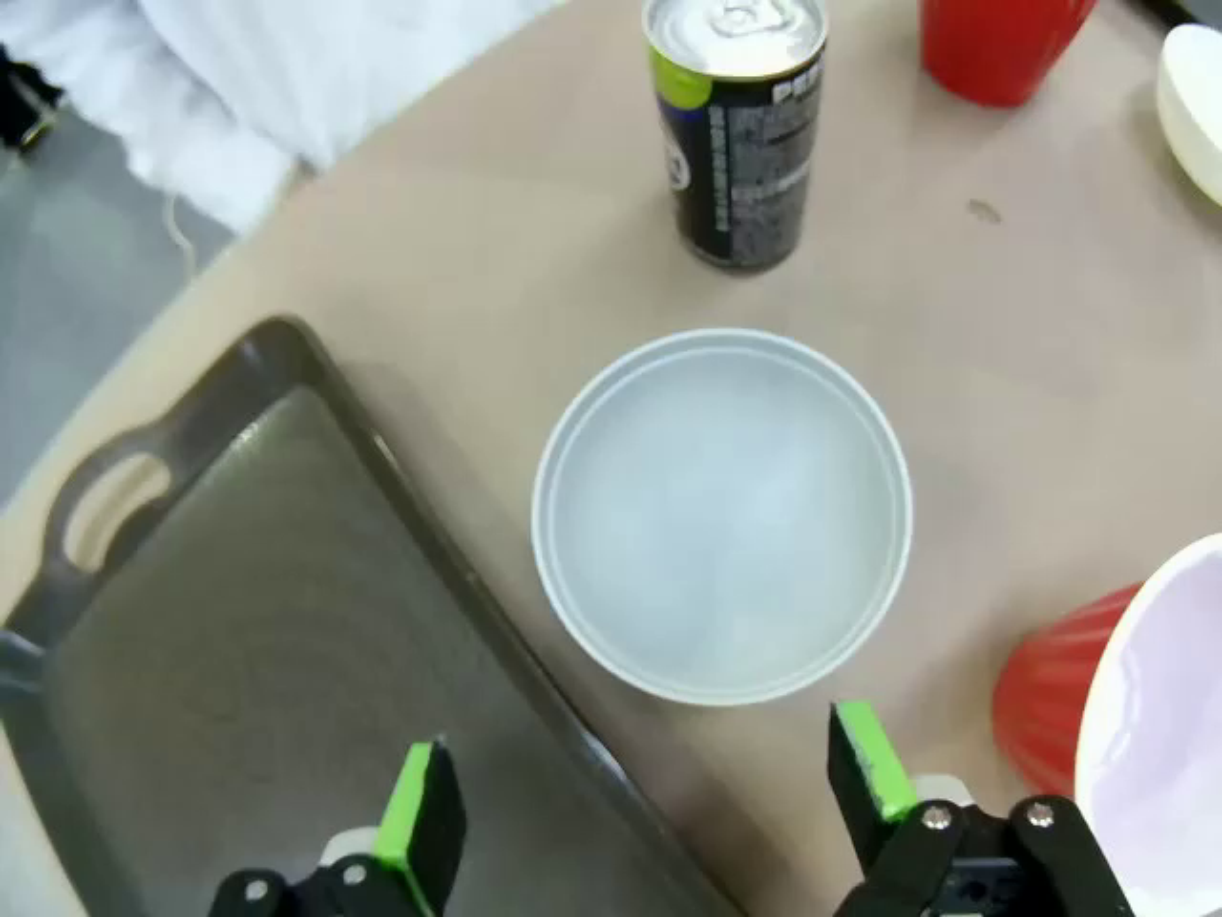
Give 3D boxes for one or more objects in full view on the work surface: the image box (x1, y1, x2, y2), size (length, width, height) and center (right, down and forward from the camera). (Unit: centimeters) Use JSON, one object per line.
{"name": "white bowl", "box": [533, 329, 913, 705], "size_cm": [10.8, 10.8, 4.6], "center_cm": [3.6, 2.1, 21.9]}

